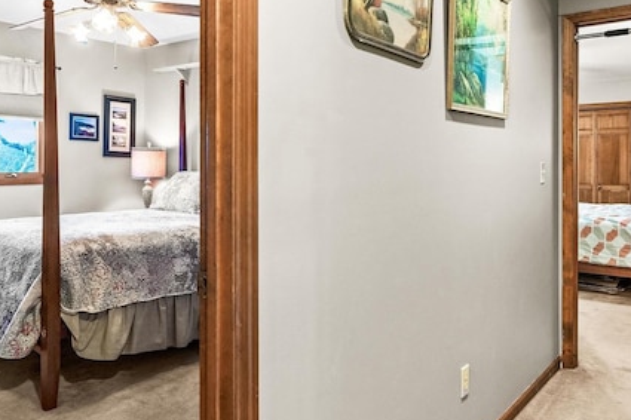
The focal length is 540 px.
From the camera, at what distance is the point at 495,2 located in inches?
90.4

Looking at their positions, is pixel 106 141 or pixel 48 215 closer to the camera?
pixel 48 215

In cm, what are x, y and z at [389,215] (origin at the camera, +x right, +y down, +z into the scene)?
(22, 2, 167)

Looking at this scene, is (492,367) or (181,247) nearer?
(492,367)

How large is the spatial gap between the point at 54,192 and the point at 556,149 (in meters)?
2.79

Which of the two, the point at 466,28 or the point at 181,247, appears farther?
the point at 181,247

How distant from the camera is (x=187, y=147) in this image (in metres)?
5.38

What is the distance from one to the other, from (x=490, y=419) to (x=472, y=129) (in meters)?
1.23

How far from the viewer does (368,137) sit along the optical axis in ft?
5.12

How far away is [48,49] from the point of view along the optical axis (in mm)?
2622

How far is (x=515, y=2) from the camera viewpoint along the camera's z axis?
8.53ft

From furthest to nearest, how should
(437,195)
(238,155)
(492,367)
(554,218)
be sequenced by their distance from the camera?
(554,218)
(492,367)
(437,195)
(238,155)

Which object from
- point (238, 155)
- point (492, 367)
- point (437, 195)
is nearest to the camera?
point (238, 155)

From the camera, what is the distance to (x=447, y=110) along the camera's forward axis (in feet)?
6.54

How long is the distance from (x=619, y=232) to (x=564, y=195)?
88.4 inches

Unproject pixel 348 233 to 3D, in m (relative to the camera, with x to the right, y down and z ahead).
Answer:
(0.09, 0.06, 1.49)

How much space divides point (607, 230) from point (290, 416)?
477cm

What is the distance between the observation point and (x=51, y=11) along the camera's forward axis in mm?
2650

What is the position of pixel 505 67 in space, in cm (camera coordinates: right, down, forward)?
(84, -64, 242)

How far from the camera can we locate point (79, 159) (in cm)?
512

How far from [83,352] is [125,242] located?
626mm

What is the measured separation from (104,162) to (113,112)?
0.53m

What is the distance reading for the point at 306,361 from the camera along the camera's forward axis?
136 cm
